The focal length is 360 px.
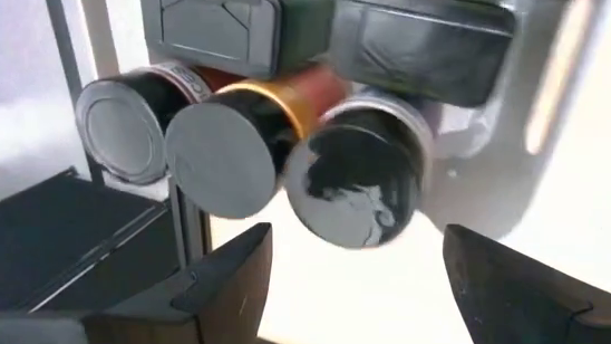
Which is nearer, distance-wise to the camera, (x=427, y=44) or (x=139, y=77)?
(x=427, y=44)

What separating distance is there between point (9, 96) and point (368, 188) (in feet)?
6.608

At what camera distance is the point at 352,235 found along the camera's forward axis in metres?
0.110

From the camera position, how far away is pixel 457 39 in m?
0.107

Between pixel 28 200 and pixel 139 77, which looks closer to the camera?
pixel 139 77

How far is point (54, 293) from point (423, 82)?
52.19 inches

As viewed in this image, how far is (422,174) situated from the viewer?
0.109m

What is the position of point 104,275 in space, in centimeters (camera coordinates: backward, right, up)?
(-117.4, -63.7, -32.9)

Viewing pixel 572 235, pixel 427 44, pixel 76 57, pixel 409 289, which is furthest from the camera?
pixel 76 57

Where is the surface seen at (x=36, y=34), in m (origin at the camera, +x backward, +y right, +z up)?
(-1.413, -0.999, 0.512)

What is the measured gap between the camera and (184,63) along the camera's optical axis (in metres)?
0.149

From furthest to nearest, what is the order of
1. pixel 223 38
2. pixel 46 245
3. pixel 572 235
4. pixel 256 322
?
1. pixel 46 245
2. pixel 572 235
3. pixel 223 38
4. pixel 256 322

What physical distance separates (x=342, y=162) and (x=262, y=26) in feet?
0.188

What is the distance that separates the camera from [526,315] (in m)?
0.065

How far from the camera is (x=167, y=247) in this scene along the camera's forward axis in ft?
4.216

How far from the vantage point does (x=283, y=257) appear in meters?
0.288

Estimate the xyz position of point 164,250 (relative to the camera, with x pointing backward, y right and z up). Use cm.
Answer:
(-127.6, -48.7, -27.4)

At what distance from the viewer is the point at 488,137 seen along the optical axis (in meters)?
0.196

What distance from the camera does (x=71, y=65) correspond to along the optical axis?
142.0 cm

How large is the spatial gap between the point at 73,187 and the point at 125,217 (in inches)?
13.36

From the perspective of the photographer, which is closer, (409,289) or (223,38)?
(223,38)

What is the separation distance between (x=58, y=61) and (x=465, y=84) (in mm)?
1698

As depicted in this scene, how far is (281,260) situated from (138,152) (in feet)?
0.580
